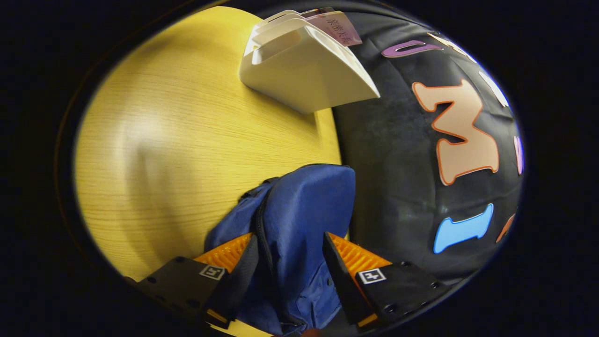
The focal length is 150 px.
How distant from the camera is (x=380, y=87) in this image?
393 mm

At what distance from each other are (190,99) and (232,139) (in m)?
0.077

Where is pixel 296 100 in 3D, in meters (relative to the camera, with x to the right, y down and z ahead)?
(-0.006, -0.160, 0.260)

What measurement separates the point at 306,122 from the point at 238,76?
0.204 metres

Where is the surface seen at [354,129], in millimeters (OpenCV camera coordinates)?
(193, -174, 481)

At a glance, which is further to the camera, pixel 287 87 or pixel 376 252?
pixel 376 252

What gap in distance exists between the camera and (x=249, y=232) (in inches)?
4.93

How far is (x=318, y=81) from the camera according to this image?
0.651ft

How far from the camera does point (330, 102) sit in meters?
0.285

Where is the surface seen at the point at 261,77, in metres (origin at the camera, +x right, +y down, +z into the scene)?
(-0.057, -0.158, 0.172)

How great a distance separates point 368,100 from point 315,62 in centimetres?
38.6

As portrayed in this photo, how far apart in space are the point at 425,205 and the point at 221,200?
0.494 m

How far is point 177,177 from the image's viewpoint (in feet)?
0.319

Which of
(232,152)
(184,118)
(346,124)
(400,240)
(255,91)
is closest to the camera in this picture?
(184,118)

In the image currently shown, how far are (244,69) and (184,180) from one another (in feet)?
0.618

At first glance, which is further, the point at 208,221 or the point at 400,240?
the point at 400,240

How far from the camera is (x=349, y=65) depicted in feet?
0.501

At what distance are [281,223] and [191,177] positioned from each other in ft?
0.312

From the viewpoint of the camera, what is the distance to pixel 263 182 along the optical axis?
182 millimetres

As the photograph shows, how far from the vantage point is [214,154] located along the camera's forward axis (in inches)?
5.30

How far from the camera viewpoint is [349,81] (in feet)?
0.641

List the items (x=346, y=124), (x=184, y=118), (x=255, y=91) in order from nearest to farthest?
(x=184, y=118)
(x=255, y=91)
(x=346, y=124)

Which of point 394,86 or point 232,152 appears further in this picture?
point 394,86
